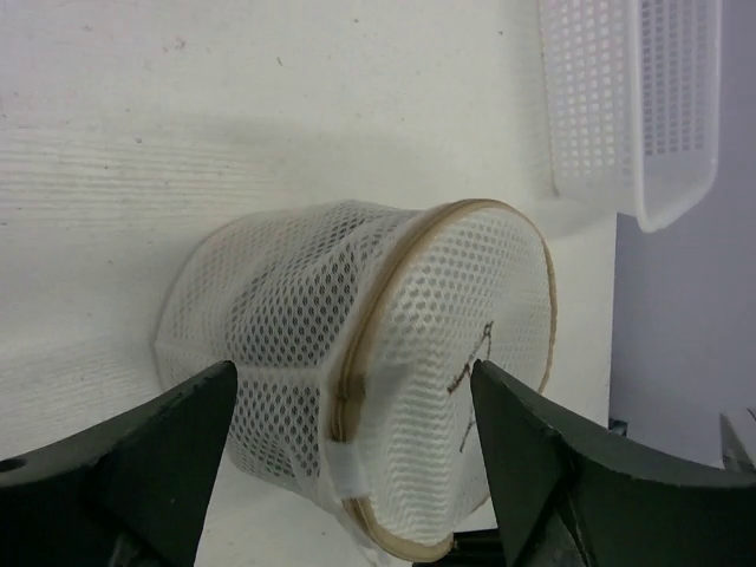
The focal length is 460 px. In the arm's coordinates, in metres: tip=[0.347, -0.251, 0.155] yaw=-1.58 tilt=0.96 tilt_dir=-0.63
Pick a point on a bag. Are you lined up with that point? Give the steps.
Bag: pixel (390, 365)
Where the gripper would land if lowered straight down: (360, 363)
Error right in the picture ≈ 0.011 m
Error up in the picture ≈ -0.003 m
Picture right, in the arm's axes = (cos(yaw), sin(yaw)) = (cos(-1.58), sin(-1.58)) = (-0.009, -1.000)
Picture up, in the arm's axes = (-sin(yaw), cos(yaw)) = (1.000, -0.009)
Move = error right * picture right + error up * picture up = 0.011 * (-0.009, -1.000) + (-0.003) * (1.000, -0.009) = (-0.003, -0.011) m
Goal = tip + move = (0.347, -0.251) + (-0.003, -0.011) = (0.344, -0.262) m
Distance to move = sqrt((-0.003)^2 + (-0.011)^2) = 0.011 m
Lined up (within 0.02 m)? 0.011 < 0.02, so yes
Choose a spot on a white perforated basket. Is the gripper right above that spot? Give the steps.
White perforated basket: pixel (638, 106)
Where the gripper would land if lowered straight down: (360, 363)
Error right in the picture ≈ 0.342 m
Error up in the picture ≈ 0.151 m
Picture right, in the arm's axes = (cos(yaw), sin(yaw)) = (cos(-1.58), sin(-1.58)) = (-0.009, -1.000)
Picture up, in the arm's axes = (-sin(yaw), cos(yaw)) = (1.000, -0.009)
Move = error right * picture right + error up * picture up = 0.342 * (-0.009, -1.000) + 0.151 * (1.000, -0.009) = (0.148, -0.343) m
Goal = tip + move = (0.347, -0.251) + (0.148, -0.343) = (0.495, -0.594) m
Distance to move = sqrt(0.148^2 + (-0.343)^2) = 0.374 m
Lined up (within 0.02 m)? 0.374 >= 0.02, so no
